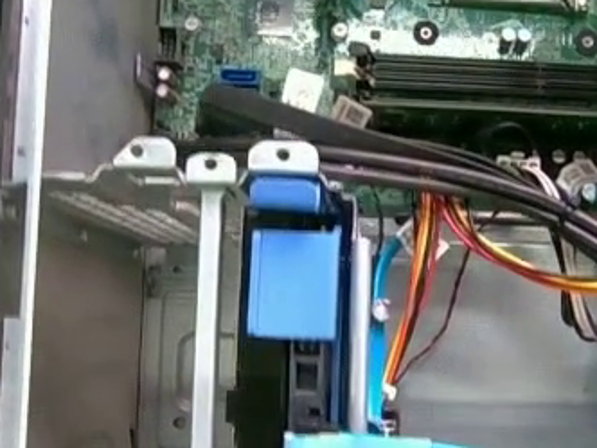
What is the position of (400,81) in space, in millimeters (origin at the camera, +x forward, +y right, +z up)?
(322, 46, 63)

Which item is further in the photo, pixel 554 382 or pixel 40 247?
pixel 554 382

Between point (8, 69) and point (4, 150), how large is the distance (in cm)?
1.9

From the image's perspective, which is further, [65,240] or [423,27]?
[423,27]

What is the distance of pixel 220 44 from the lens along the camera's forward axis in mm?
338

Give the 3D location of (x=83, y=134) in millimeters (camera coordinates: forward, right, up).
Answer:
(259, -72, 30)

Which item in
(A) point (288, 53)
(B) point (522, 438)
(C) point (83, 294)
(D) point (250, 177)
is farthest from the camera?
(A) point (288, 53)

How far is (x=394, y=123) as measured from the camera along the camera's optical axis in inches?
12.15

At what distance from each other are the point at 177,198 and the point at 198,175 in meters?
0.037

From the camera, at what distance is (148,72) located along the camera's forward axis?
1.092ft

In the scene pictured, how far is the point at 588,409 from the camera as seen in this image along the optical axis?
312mm

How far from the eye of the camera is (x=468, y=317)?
325mm

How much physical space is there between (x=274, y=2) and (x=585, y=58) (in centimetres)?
14.5

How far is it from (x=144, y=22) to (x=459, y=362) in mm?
205

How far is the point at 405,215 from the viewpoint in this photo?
32.7 cm

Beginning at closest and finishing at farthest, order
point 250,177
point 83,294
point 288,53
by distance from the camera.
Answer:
point 250,177, point 83,294, point 288,53

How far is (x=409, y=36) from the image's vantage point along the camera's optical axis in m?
0.332

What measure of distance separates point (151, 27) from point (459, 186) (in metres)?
0.164

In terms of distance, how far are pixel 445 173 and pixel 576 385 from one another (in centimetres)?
13.7

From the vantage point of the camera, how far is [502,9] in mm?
328

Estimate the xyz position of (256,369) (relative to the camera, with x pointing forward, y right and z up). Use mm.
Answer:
(179, -10, -36)

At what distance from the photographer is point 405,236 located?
268mm

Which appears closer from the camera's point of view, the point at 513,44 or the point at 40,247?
the point at 40,247
